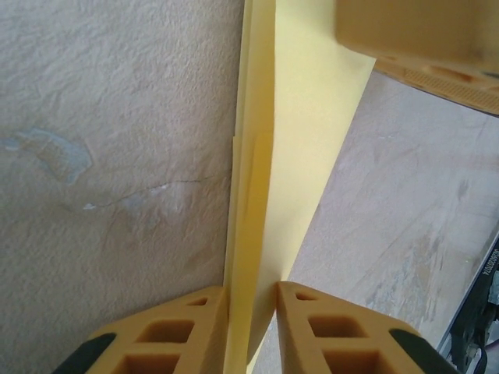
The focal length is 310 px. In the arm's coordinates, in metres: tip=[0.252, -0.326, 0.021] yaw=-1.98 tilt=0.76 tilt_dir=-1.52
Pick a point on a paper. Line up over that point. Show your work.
Paper: at (302, 82)
Going straight down, the gripper lands at: (248, 295)
Error right in the picture ~ 0.013 m
Error up in the picture ~ 0.063 m
Picture right, in the arm's axes = (cos(yaw), sin(yaw)) = (cos(-1.98), sin(-1.98)) = (-0.398, -0.917)
Picture up, in the arm's axes = (-sin(yaw), cos(yaw)) = (0.917, -0.398)
Move = error right * picture right + error up * picture up = 0.013 * (-0.398, -0.917) + 0.063 * (0.917, -0.398) = (0.053, -0.037) m
Target = tip + move = (0.252, -0.326) + (0.053, -0.037) = (0.305, -0.363) m
Length of the move = sqrt(0.053**2 + (-0.037)**2) = 0.065 m
Lined up before the move (within 0.02 m)? 0.065 >= 0.02, so no
